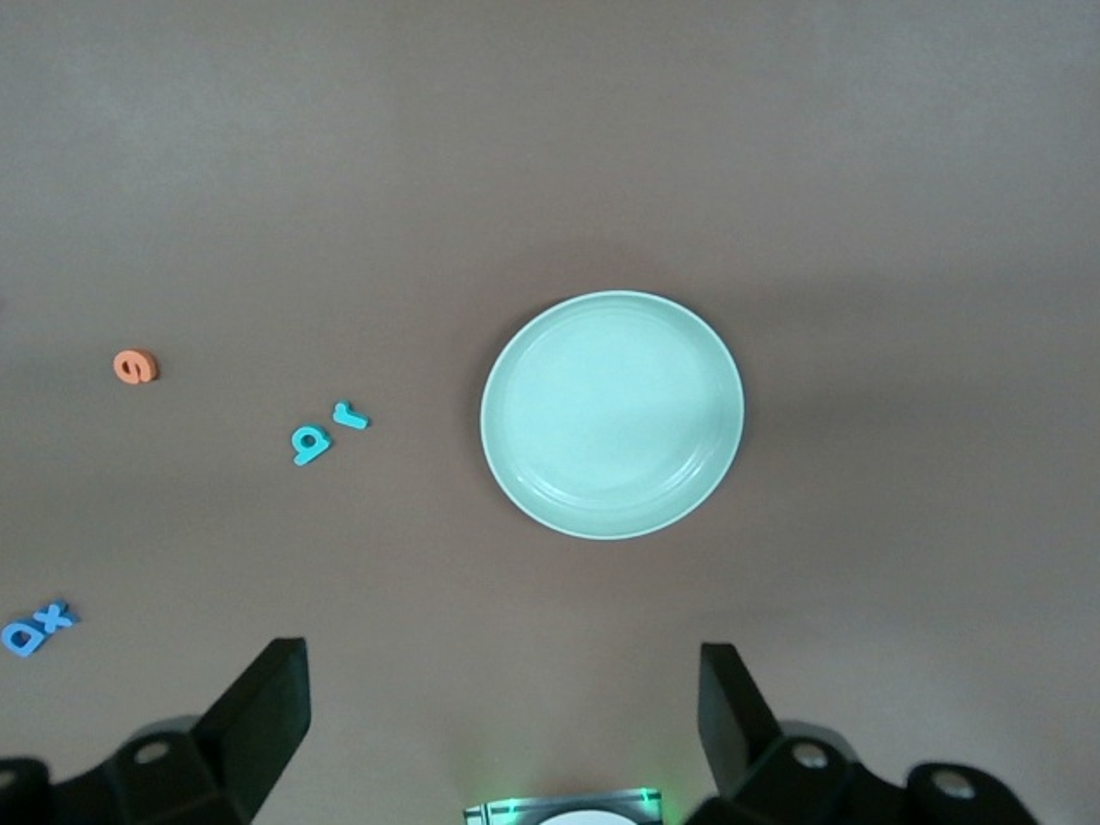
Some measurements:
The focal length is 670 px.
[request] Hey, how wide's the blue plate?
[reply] ~19.7 cm
